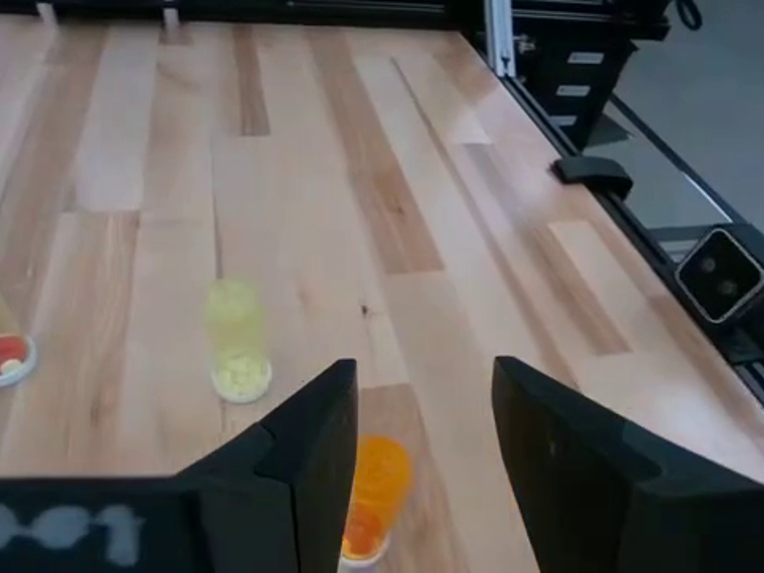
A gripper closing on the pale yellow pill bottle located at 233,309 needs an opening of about 0.9 in.
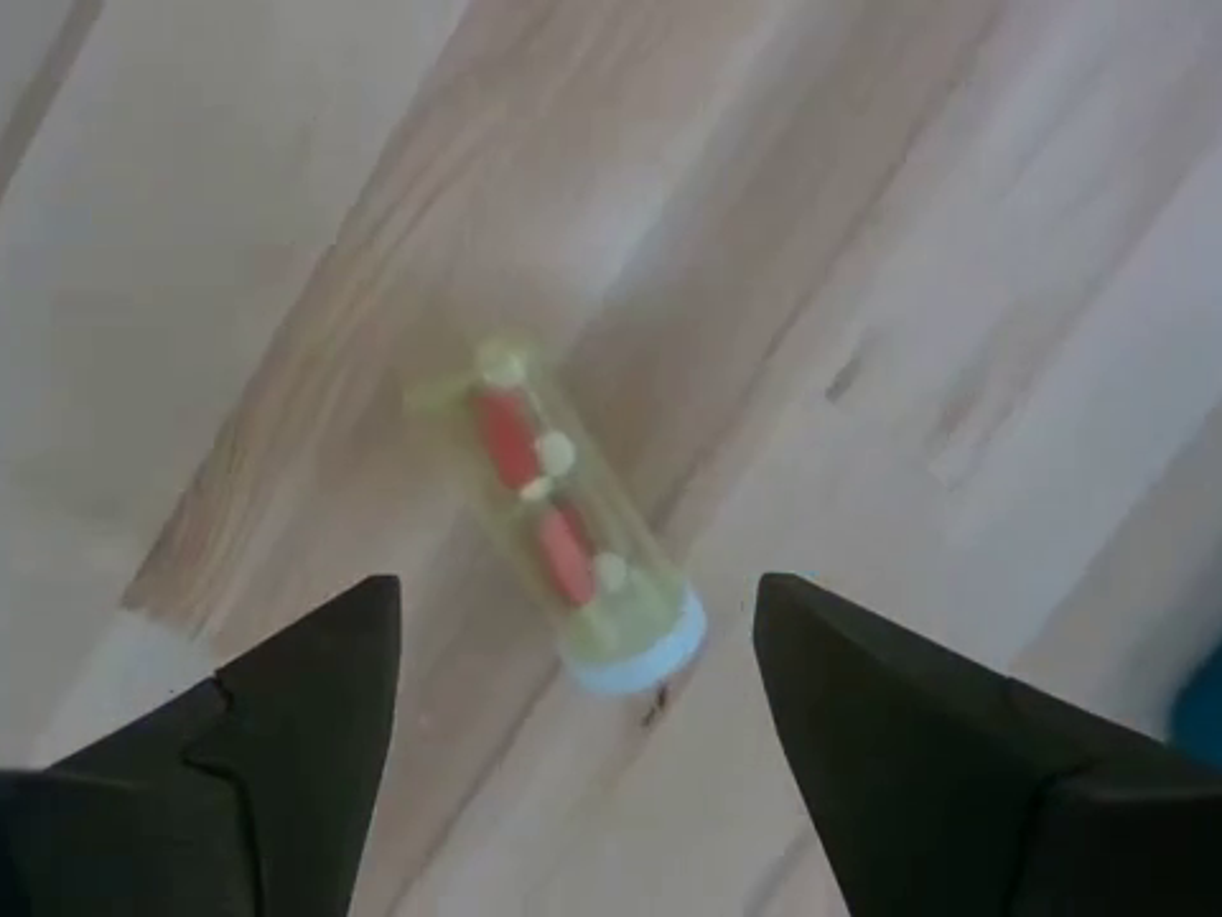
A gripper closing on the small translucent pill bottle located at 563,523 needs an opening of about 1.0 in.
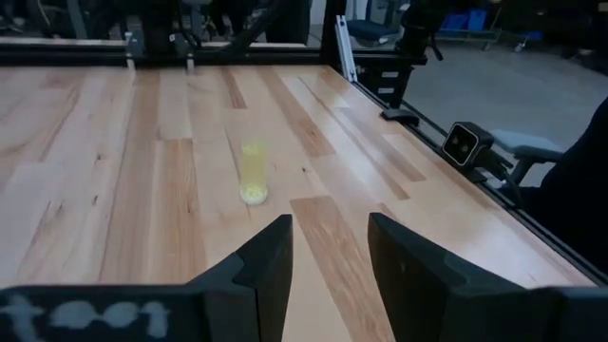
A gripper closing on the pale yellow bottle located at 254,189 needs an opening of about 0.9 in.
